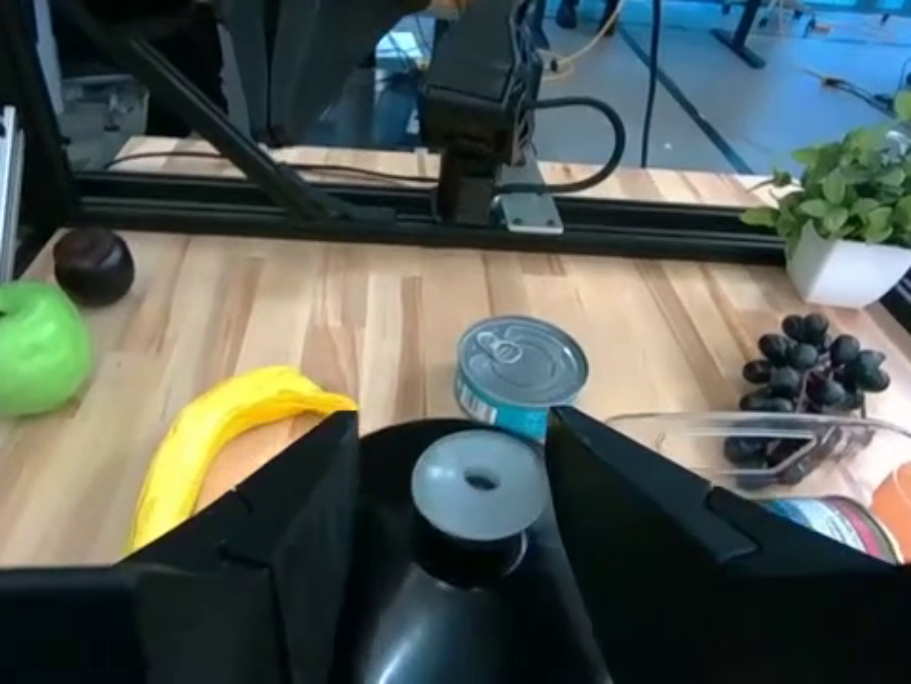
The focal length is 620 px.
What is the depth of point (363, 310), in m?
0.48
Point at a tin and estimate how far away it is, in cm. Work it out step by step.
Position in the image: (520, 361)
Edges: (457, 352), (577, 394)
Span in the image = √((577 − 457)² + (394 − 352)²) = 127 px
Physical span ≈ 8.0 cm
Distance = focal length × physical span ÷ span in the image = 620 × 8.0 ÷ 127 = 39.1 cm
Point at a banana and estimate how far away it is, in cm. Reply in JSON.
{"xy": [260, 398], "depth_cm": 36.9}
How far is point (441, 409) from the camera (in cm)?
40.9
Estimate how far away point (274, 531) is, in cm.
6.4
